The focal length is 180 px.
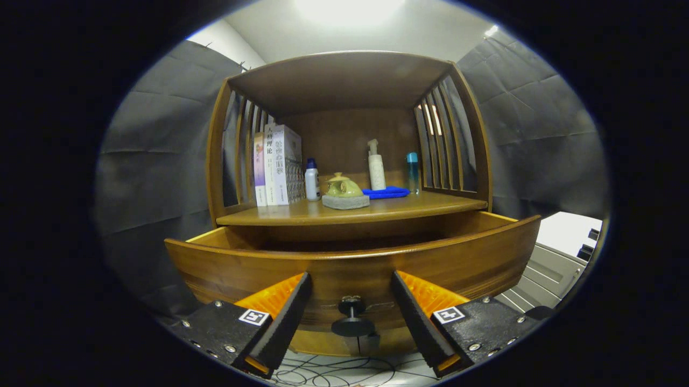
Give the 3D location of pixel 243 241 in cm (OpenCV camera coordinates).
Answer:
(-23.6, 10.5, 33.2)

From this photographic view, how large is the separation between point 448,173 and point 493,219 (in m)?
0.219

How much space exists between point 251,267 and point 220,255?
4.3 cm

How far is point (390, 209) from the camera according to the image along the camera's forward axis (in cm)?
29.7

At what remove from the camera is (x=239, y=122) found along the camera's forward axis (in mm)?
346

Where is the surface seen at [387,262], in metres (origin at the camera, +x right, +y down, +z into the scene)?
(0.034, 0.061, 0.142)

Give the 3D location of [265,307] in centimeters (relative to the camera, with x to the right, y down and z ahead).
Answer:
(-5.3, 7.8, 8.2)

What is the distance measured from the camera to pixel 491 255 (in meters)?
0.141

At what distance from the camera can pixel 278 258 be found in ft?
0.468

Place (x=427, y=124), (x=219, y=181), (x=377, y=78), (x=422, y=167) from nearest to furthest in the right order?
(x=219, y=181), (x=377, y=78), (x=427, y=124), (x=422, y=167)

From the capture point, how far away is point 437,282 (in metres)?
0.144

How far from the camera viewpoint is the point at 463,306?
0.208 feet

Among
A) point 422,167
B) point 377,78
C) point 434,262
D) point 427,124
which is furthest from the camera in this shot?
point 422,167

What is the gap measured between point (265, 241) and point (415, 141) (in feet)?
2.086

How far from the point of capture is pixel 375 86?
403 millimetres

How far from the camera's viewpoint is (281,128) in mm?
425

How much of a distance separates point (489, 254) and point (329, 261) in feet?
0.574

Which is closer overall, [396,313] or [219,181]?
[396,313]

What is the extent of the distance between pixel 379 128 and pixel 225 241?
0.618m

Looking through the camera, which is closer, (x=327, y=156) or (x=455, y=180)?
(x=455, y=180)

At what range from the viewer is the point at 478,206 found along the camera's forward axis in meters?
0.263

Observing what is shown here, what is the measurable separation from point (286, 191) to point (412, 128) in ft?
1.699

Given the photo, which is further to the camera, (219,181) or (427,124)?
(427,124)
